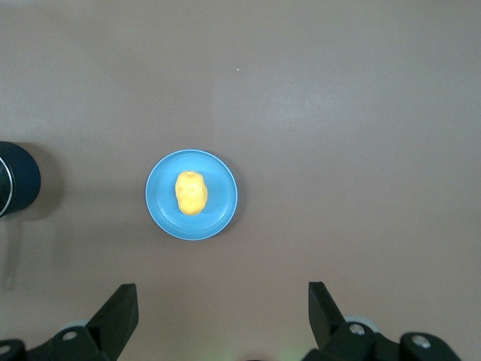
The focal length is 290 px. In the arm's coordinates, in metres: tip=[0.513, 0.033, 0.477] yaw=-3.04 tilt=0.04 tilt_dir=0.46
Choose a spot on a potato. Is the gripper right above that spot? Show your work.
Potato: at (191, 192)
Going straight down, the gripper lands at: (243, 180)
Gap right in the picture ≈ -0.103 m
Gap up in the picture ≈ -0.016 m
Picture right, in the arm's axes = (cos(yaw), sin(yaw)) = (cos(-3.04), sin(-3.04)) = (-0.995, -0.101)
Picture up, in the arm's axes = (-sin(yaw), cos(yaw)) = (0.101, -0.995)
Move = gap right · picture right + gap up · picture up = -0.103 · (-0.995, -0.101) + (-0.016) · (0.101, -0.995) = (0.101, 0.026) m
Goal = tip + move = (0.513, 0.033) + (0.101, 0.026) = (0.614, 0.059) m
Distance to move = √(0.101² + 0.026²) = 0.104 m
Lined up (within 0.02 m)? 0.104 ≥ 0.02, so no
